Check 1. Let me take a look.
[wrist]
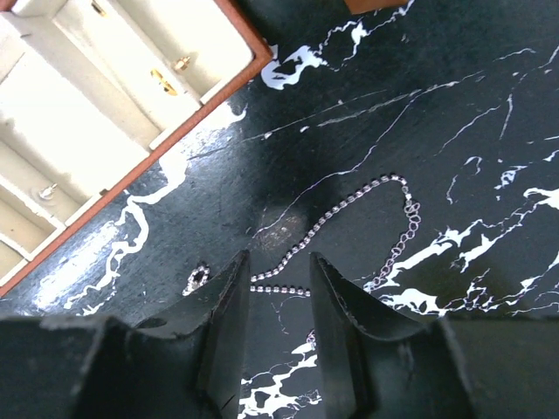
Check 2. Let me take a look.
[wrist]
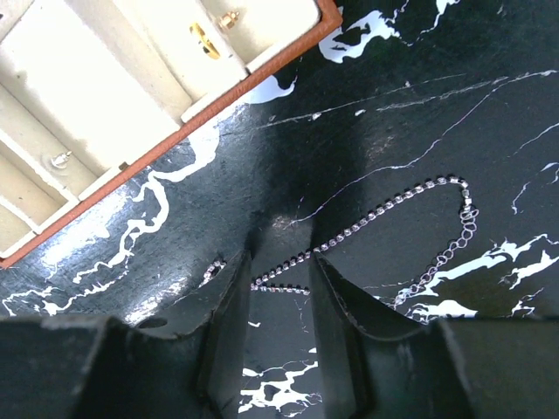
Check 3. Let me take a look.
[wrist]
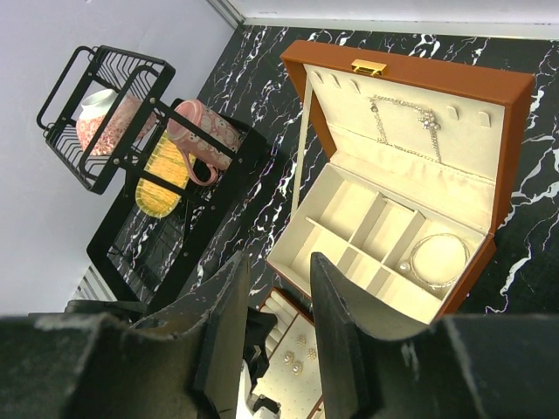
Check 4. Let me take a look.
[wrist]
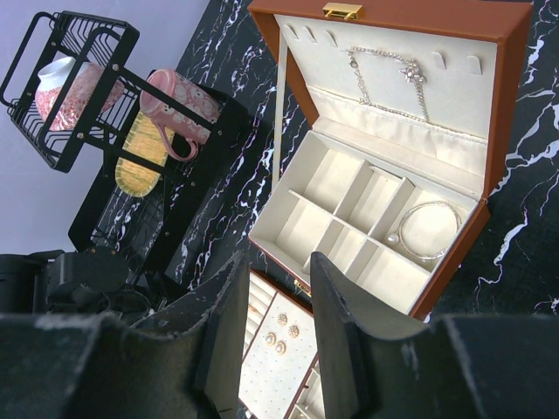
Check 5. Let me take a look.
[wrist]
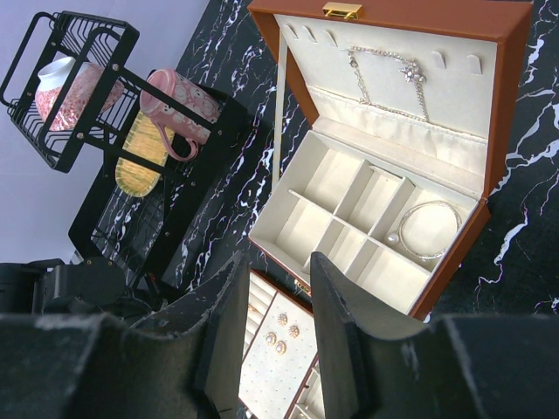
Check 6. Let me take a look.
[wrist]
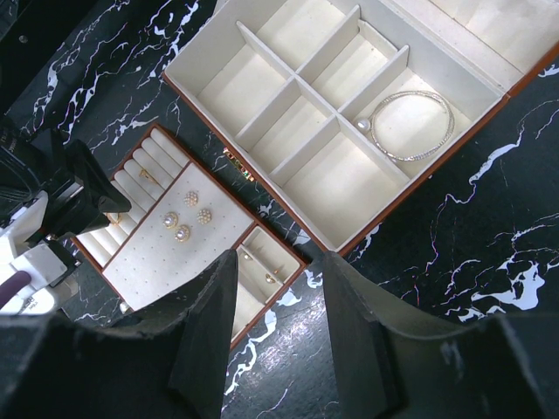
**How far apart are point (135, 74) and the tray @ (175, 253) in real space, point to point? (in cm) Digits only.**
22

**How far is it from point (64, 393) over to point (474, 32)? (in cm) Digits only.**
31

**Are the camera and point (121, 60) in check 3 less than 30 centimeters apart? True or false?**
False.

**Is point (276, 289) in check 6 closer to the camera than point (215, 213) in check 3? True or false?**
True.

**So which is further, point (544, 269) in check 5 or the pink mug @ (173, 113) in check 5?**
pink mug @ (173, 113) in check 5

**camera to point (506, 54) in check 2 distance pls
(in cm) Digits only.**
10

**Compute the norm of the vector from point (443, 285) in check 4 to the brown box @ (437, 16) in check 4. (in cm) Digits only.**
25

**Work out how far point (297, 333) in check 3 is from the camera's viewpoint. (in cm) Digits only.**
47

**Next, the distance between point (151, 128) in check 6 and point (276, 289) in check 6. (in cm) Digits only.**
21

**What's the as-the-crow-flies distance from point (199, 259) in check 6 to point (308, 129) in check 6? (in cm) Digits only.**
16

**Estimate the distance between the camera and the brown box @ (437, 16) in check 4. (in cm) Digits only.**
21

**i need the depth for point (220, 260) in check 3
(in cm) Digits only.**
63

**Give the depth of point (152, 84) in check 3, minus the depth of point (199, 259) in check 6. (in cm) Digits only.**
13

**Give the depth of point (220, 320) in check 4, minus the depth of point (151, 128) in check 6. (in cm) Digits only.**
-27

